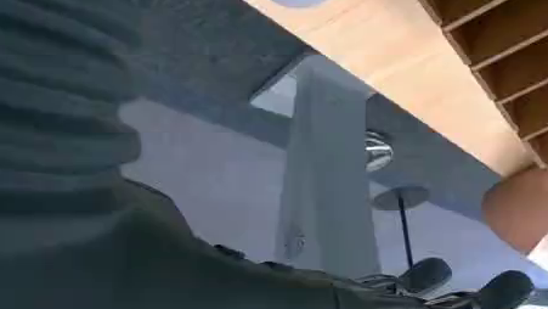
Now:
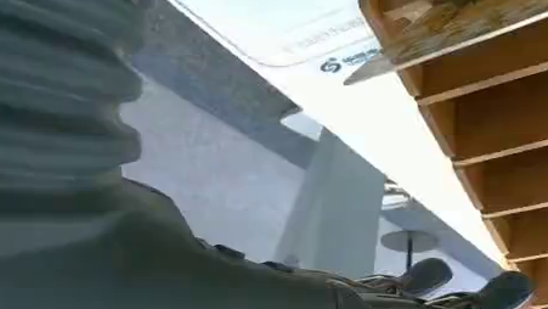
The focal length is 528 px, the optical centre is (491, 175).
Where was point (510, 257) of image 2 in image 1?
[498, 101]
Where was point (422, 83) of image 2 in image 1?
out of view
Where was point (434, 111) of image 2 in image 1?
out of view
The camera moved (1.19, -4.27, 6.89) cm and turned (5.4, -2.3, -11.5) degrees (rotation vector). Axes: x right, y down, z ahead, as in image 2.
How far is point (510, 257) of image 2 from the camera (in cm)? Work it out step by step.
Same point in image 1: (498, 101)
Lens distortion: small
Without the rotation = (498, 101) rotated by (-5.4, 2.3, 11.5) degrees = (529, 156)
Parallax in y = 156 - 257 = -101 px
Pixels from centre = 156 - 175 = -19 px
Depth = (focal length * move down - pixels from centre * move ahead) / parallax = (528 * (-4.27) - (-19) * 6.89) / (-101) = (-2254.56 - (-130.91)) / (-101) = -2123.65 / (-101) = 21.0 cm
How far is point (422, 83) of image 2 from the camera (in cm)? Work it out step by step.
Same point in image 1: out of view, so can't triangulate
Estimated depth: about 16.8 cm
